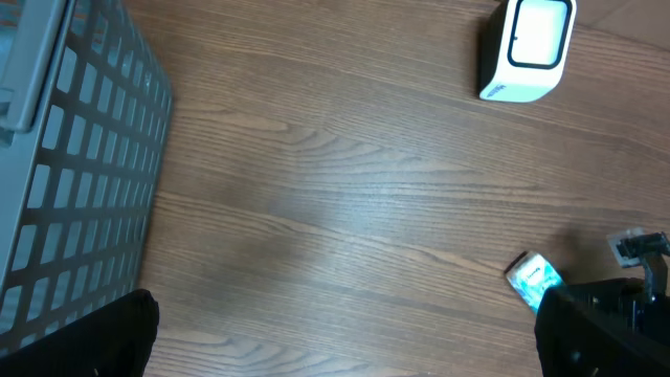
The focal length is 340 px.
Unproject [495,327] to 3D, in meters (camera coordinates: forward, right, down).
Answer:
(0.465, 0.218, 0.189)

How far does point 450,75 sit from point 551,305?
17.54 inches

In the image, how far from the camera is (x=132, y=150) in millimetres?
318

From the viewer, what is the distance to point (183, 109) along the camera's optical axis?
0.441m

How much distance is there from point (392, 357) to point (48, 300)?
1.239ft

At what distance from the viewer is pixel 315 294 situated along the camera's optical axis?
0.444m

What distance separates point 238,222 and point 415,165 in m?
0.248

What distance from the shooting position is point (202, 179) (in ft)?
1.436

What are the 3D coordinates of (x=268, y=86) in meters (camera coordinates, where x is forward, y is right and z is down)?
(0.454, -0.092, -0.138)

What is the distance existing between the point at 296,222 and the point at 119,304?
36.7cm

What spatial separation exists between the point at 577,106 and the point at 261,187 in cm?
47.2

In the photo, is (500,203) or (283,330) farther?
(500,203)

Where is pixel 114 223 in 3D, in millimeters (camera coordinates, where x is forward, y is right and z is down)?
(312, -206, 31)

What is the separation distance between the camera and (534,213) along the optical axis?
1.574 feet

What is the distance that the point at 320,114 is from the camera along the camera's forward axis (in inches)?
18.03

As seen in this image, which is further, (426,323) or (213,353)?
(426,323)

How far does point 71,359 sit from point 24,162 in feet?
0.508

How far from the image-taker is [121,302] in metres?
0.081

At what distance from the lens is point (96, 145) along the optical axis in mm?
253

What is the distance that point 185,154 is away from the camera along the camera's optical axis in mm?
437

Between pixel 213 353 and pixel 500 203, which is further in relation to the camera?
pixel 500 203
